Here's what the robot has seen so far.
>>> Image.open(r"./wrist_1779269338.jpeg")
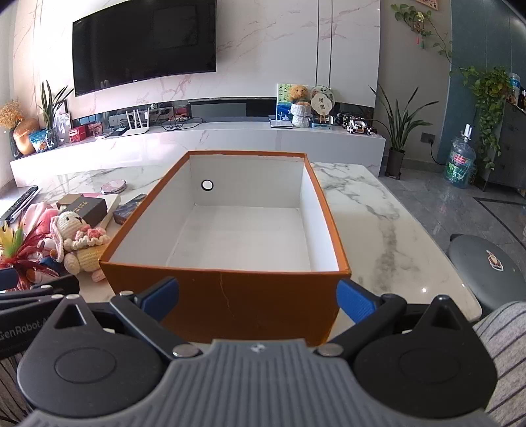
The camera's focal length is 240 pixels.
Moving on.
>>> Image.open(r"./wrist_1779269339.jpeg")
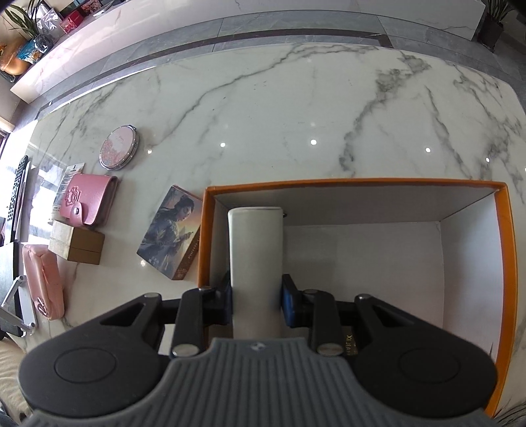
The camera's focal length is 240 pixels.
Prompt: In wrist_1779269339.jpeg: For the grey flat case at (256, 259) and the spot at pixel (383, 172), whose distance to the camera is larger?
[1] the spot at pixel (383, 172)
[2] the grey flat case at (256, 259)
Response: 1

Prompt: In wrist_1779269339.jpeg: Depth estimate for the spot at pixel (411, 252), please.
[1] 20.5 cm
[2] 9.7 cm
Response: 1

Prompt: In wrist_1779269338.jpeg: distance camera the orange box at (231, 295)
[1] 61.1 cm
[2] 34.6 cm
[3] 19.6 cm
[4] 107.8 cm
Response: 3

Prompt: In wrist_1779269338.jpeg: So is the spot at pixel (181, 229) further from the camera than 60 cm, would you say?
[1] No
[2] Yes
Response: 1

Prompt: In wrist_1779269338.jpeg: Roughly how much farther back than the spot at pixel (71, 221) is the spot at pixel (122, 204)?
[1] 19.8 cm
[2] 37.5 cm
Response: 1

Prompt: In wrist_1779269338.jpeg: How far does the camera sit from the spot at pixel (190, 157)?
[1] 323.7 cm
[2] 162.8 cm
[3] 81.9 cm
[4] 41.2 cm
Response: 4

